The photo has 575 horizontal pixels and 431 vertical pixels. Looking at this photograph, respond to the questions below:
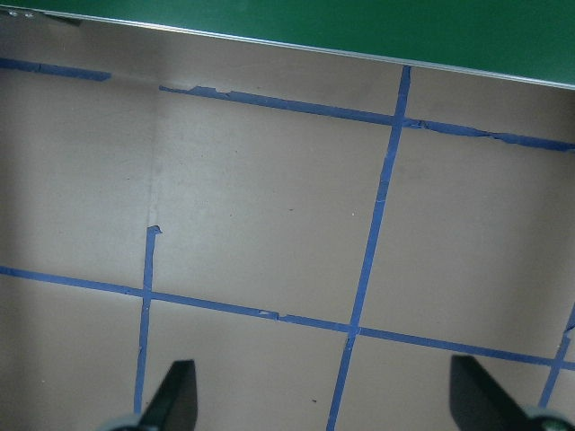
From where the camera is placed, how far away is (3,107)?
450mm

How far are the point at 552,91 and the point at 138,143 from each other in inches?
16.88

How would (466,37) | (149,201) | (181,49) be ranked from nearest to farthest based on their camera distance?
(466,37) < (181,49) < (149,201)

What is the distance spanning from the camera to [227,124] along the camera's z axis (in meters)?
0.439

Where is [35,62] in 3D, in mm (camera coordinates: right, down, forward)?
(-270, -161, 436)

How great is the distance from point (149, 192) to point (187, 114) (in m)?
0.097

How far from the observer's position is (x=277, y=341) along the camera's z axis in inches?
19.53

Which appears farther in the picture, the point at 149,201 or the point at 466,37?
the point at 149,201

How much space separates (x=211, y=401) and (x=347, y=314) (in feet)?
0.683

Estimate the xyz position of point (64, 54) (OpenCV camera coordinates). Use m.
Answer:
(-0.237, -0.168, 0.433)

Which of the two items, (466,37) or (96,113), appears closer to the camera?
(466,37)

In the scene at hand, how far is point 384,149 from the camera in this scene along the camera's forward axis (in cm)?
43.4

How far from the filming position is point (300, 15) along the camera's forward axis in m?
0.342

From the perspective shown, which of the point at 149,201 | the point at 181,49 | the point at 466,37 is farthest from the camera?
the point at 149,201

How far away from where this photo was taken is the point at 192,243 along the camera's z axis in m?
0.474

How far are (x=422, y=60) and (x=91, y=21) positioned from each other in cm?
33.1

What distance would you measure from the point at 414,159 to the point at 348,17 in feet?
0.534

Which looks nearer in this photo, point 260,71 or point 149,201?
point 260,71

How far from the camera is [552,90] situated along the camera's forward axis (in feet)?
1.345

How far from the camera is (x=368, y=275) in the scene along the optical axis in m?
0.468

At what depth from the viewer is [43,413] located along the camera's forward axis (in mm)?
545

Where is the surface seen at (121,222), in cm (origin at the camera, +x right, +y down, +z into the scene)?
(-19.3, 0.8, 47.3)

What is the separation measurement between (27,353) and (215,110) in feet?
1.288
